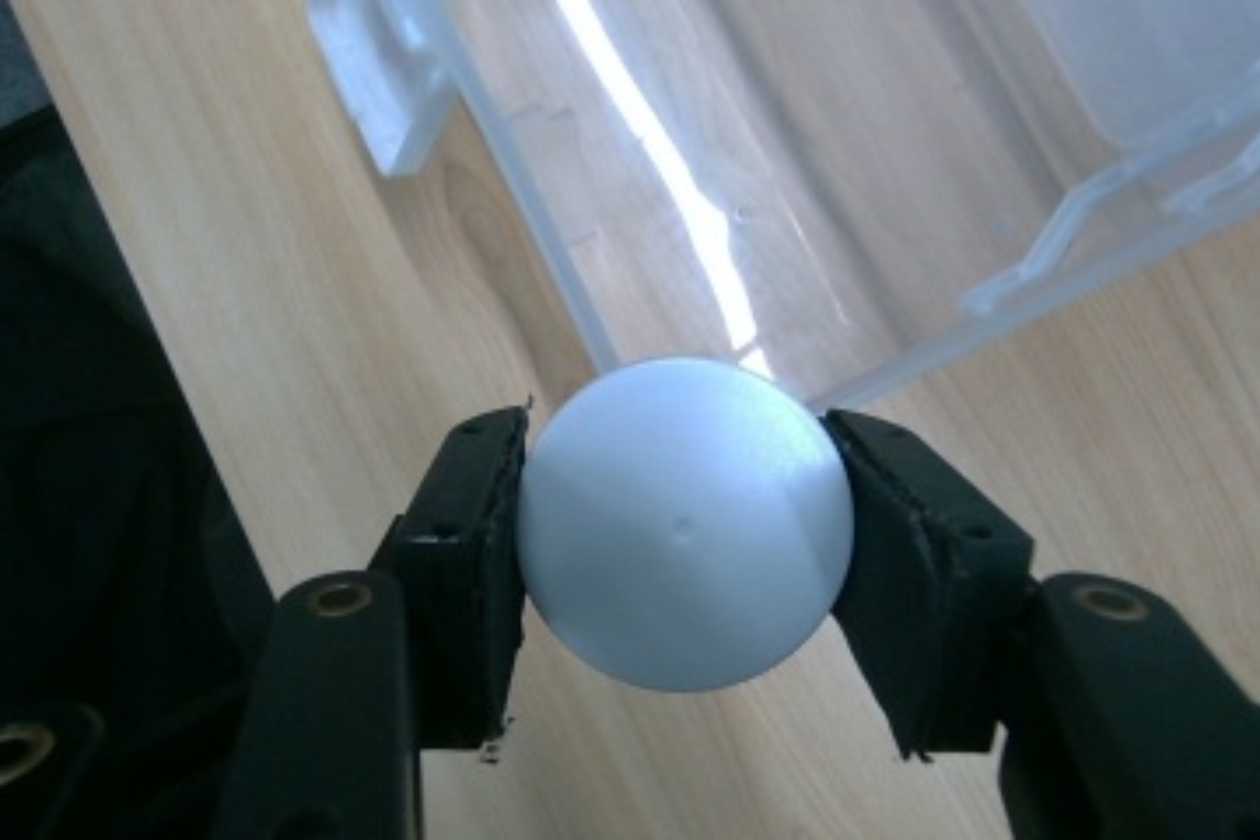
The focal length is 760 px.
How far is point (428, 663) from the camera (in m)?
0.075
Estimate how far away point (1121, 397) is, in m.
0.269
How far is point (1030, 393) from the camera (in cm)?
27.1
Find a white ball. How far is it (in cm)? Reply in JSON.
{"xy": [684, 519], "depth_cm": 8.5}
